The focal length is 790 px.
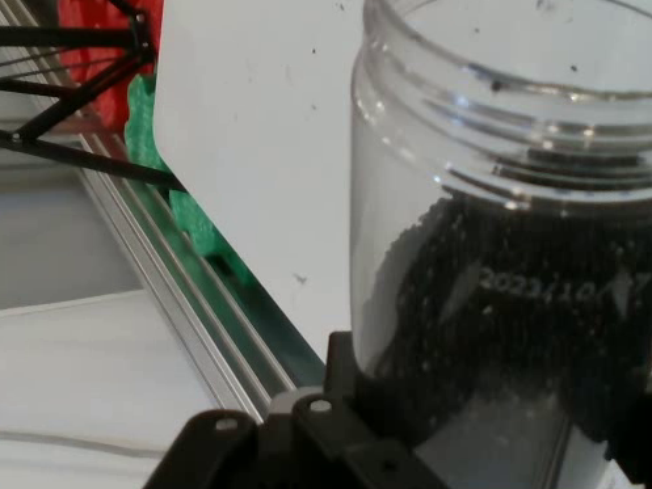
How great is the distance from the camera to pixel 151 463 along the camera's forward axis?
718 millimetres

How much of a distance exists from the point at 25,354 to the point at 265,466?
2.324 ft

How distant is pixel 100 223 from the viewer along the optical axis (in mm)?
1003

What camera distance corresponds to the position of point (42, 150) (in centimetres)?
73.8

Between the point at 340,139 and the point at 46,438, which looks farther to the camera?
the point at 46,438

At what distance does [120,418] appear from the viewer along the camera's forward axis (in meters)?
0.748

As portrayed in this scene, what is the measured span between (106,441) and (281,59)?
0.387 metres

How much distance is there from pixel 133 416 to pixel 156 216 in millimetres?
259

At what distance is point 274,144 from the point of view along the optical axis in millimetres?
579

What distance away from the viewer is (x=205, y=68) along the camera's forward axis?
662 mm

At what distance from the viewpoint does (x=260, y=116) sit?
0.592 m

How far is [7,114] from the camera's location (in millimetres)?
1088

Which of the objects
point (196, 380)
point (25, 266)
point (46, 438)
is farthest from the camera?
point (25, 266)

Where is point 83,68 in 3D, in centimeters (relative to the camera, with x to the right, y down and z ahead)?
(-32.9, -23.9, 107.8)

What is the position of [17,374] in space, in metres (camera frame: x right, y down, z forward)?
(-0.292, 0.123, 0.758)

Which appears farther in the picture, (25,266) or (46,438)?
(25,266)

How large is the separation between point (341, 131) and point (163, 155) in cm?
30.7
